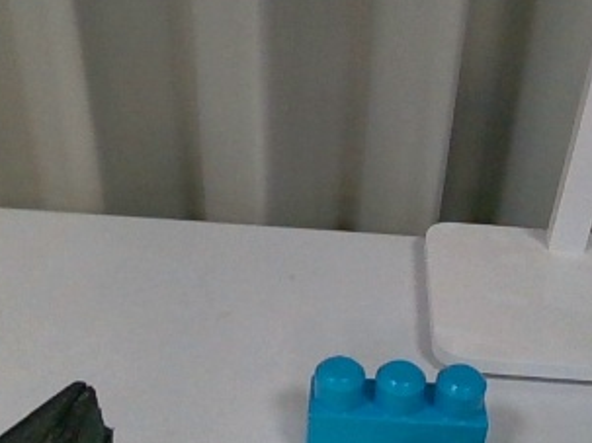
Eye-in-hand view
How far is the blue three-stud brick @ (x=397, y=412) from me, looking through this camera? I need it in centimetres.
40
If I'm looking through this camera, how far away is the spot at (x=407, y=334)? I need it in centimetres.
54
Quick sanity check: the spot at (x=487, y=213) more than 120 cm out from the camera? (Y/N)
N
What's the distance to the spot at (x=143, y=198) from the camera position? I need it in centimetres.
71
